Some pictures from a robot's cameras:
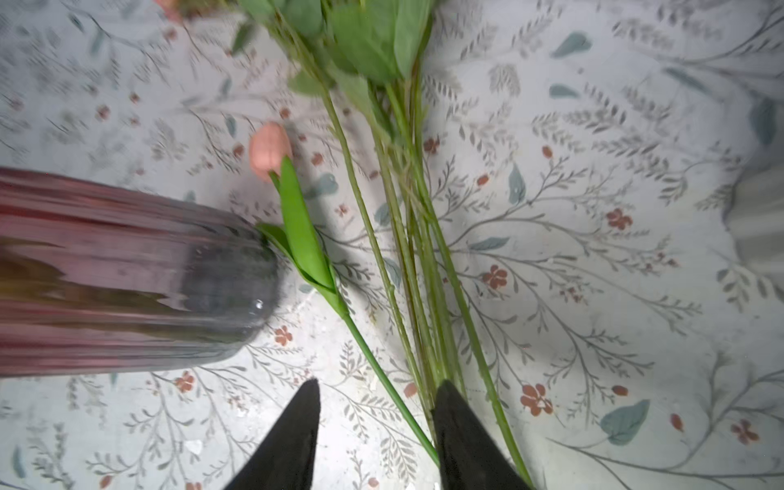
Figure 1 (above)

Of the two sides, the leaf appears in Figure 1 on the right.
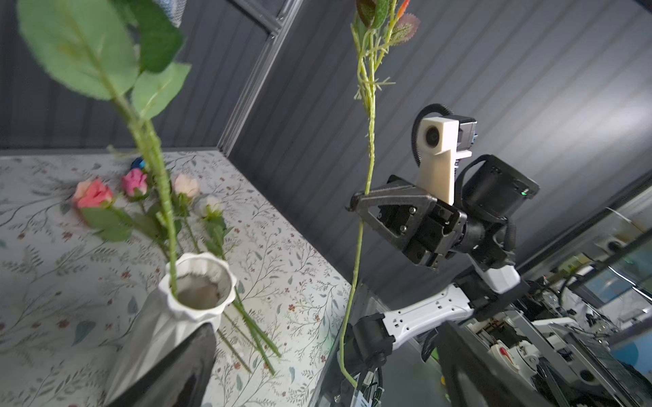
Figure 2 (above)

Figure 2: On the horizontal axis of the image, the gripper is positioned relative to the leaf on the right.
